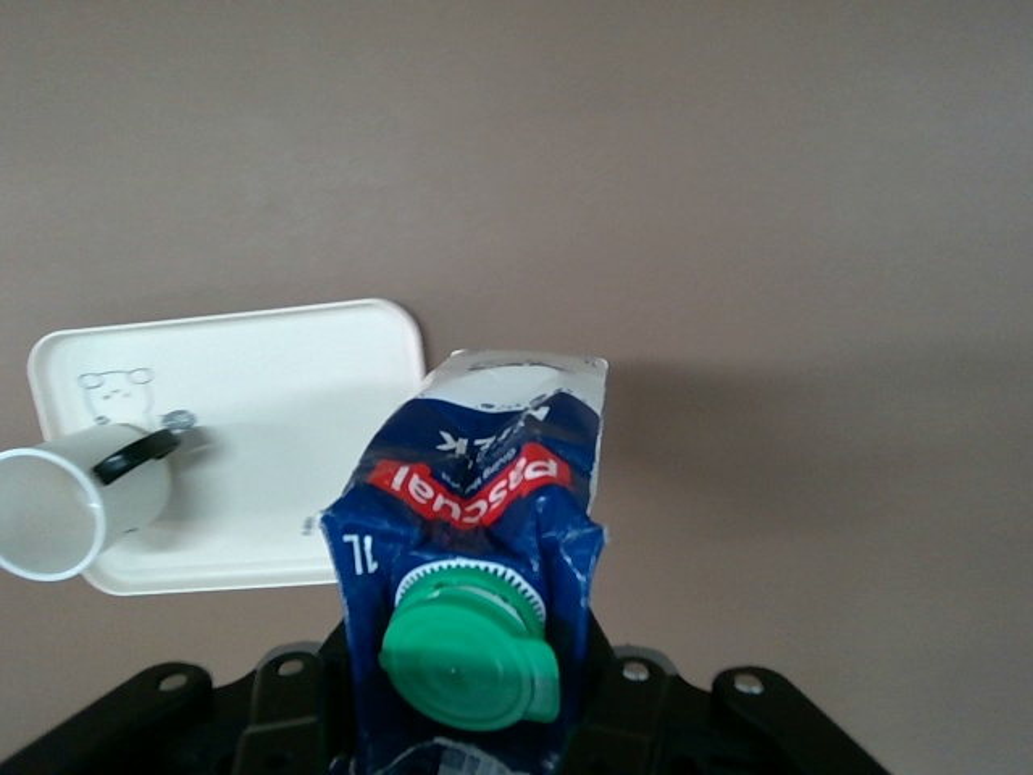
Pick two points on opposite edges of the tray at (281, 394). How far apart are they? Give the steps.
Real size ≈ 22.5 cm
Edge pixels: (220, 315), (248, 586)
Apparent size = √((248 − 220)² + (586 − 315)²) = 272 px
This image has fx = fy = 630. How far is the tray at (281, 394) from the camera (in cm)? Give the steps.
Depth = focal length × real size / apparent size = 630 × 22.5 / 272 = 52.1 cm
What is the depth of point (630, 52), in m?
0.422
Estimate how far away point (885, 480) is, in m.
0.467
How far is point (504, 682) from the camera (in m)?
0.113
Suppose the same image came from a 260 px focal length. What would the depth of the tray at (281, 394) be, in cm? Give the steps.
Depth = focal length × real size / apparent size = 260 × 22.5 / 272 = 21.5 cm
